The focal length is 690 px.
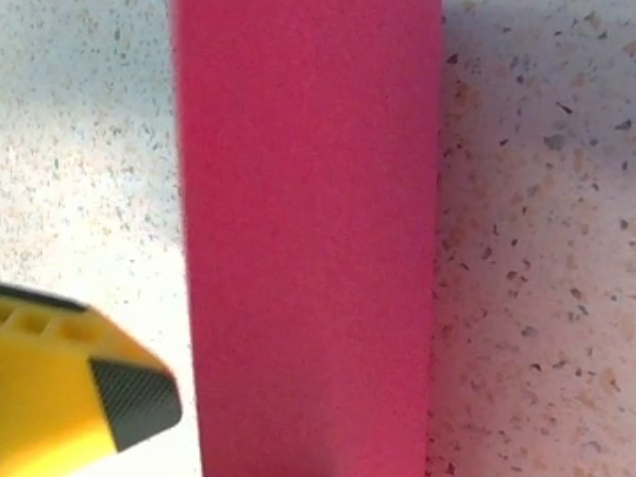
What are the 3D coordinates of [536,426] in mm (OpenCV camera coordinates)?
(51, 44, 165)

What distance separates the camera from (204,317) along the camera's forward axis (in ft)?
0.250

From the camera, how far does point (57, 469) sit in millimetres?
174

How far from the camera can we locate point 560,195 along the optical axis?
0.505ft

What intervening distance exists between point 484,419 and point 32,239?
0.279 metres

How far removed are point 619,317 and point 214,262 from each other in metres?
0.103

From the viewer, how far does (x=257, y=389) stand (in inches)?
3.39

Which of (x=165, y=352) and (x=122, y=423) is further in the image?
(x=165, y=352)

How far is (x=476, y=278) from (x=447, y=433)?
0.142 ft

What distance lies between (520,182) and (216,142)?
102 mm

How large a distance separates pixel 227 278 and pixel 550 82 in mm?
102

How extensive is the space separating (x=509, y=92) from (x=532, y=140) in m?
0.012

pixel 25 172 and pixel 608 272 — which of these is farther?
pixel 25 172

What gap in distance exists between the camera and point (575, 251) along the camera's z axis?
0.503 ft

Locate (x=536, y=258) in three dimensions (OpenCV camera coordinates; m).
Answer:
(0.049, 0.005, 0.160)

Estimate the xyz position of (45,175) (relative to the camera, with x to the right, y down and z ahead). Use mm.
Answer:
(-140, -32, 344)

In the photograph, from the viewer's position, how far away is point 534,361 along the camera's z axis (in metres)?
0.163

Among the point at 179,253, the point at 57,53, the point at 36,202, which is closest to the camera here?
the point at 179,253

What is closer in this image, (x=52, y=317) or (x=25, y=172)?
(x=52, y=317)

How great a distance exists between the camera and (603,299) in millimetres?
150

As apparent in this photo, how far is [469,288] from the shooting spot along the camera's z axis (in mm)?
173

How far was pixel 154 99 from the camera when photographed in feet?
0.860

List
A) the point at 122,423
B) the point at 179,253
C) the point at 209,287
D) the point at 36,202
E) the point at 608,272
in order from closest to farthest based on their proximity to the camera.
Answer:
the point at 209,287
the point at 608,272
the point at 122,423
the point at 179,253
the point at 36,202
